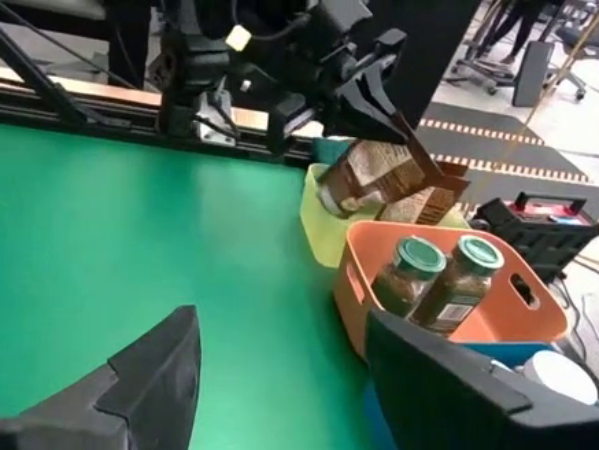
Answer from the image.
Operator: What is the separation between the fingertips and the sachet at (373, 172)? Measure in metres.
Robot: about 0.379 m
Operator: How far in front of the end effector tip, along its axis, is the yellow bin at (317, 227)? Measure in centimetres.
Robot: about 39.9 cm
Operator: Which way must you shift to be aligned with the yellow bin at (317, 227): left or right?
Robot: right
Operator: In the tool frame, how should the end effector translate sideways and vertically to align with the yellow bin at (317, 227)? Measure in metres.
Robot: 0.074 m to the right; 0.101 m down
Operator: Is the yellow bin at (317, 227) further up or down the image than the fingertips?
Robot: up
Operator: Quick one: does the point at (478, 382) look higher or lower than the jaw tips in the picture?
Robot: lower
